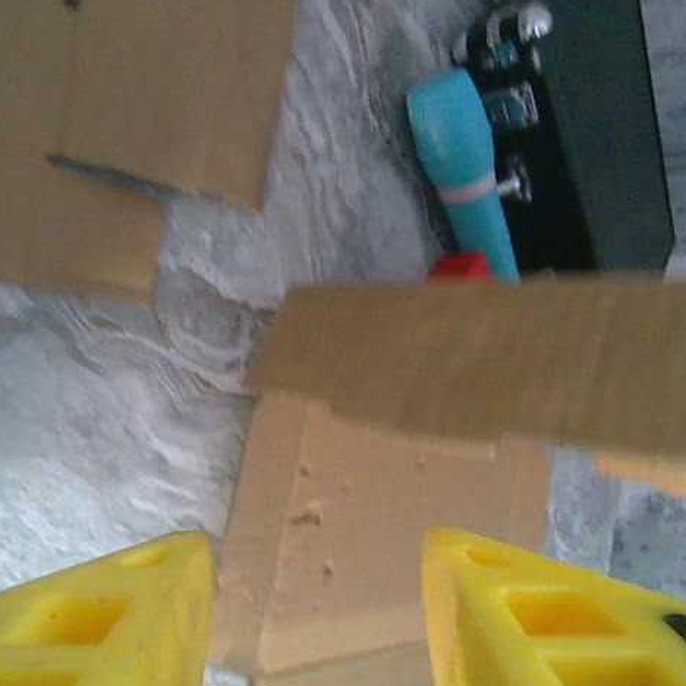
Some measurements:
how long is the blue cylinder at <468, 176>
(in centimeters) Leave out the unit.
11.5

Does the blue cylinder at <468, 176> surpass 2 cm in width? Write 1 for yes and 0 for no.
1

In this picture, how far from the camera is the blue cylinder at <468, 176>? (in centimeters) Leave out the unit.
34.2

